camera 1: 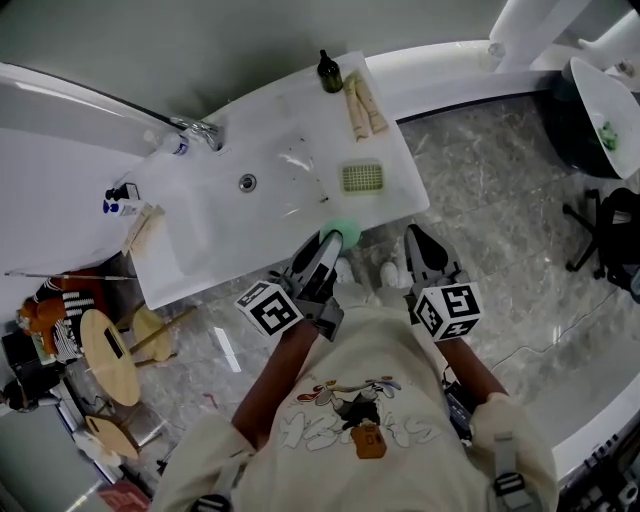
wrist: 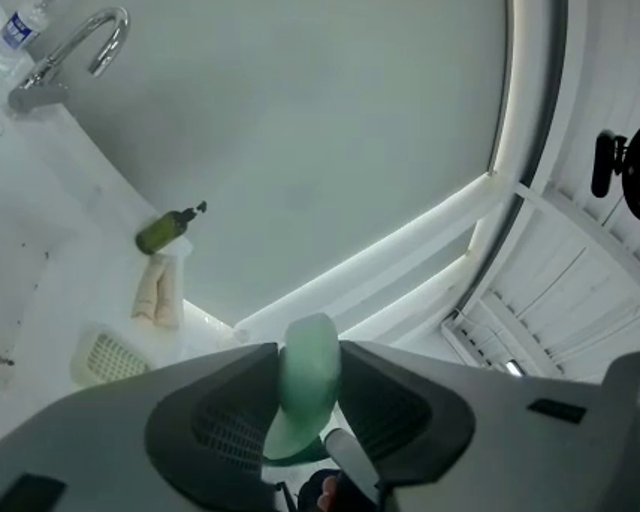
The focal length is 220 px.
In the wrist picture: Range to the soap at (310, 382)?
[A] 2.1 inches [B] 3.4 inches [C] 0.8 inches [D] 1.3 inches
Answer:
[B]
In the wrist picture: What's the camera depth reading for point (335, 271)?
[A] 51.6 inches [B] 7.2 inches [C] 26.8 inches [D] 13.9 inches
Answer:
[A]
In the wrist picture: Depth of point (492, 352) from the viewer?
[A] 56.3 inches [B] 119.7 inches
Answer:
[B]
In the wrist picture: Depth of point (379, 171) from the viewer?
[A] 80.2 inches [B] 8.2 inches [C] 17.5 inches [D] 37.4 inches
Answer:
[D]
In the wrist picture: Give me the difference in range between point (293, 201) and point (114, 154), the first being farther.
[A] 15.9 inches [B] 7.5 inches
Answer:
[A]
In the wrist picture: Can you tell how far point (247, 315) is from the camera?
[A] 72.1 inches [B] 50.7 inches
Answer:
[B]
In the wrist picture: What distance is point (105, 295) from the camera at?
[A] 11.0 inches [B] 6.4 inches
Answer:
[A]
